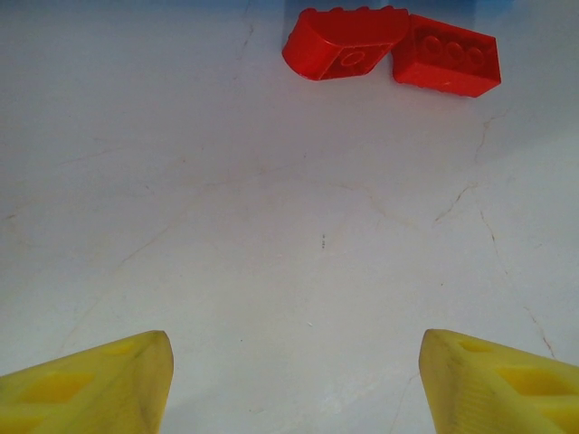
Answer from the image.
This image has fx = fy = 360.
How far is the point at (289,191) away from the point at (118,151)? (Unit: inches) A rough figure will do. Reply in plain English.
From the point at (289,191) to the point at (118,151) it is 3 inches.

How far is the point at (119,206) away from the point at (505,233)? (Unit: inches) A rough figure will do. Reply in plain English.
From the point at (119,206) to the point at (505,233) it is 9 inches.

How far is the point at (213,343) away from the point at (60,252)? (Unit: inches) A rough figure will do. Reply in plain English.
From the point at (213,343) to the point at (60,252) it is 3 inches.

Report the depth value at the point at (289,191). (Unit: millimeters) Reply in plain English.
Looking through the camera, the point at (289,191) is about 181 millimeters away.

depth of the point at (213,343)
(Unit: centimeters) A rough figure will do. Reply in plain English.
In this image, the depth of the point at (213,343) is roughly 16 centimeters.

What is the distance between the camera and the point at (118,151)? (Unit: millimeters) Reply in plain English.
In this image, the depth of the point at (118,151) is roughly 157 millimeters.

